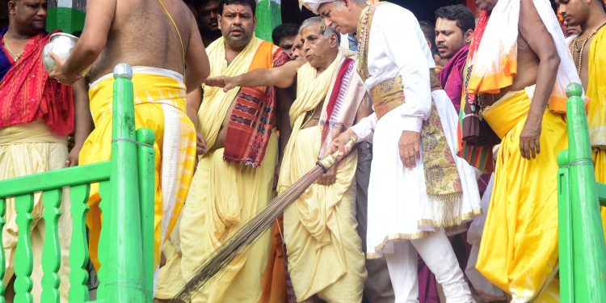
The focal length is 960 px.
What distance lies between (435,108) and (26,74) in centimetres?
273

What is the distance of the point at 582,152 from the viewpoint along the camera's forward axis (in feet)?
13.0

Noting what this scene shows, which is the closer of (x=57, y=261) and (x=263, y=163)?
(x=57, y=261)

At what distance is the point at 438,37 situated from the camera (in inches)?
268

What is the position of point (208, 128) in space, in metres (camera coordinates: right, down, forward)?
(-0.65, -0.16, 6.61)

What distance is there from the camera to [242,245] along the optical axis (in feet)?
18.1

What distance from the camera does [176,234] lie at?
21.6ft

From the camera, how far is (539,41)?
16.2ft

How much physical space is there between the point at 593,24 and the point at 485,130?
39.1 inches

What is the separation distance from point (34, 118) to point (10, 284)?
1.06 m

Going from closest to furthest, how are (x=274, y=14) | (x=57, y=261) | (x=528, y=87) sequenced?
(x=57, y=261)
(x=528, y=87)
(x=274, y=14)

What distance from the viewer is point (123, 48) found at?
16.2 ft

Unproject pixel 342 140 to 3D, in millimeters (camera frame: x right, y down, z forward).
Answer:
(245, -66, 5996)

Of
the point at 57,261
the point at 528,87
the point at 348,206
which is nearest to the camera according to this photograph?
the point at 57,261

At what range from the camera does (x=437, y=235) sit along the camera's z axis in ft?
17.0

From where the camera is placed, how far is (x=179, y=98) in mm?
5090

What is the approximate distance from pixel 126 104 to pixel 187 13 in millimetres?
1652

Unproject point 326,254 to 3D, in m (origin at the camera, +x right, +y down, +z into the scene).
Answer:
(0.15, 0.66, 6.12)

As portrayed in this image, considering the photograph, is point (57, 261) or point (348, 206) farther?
point (348, 206)

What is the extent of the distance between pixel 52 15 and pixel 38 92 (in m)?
1.54

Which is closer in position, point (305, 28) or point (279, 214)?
point (279, 214)

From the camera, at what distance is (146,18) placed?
500cm

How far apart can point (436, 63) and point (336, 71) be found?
1.00 m
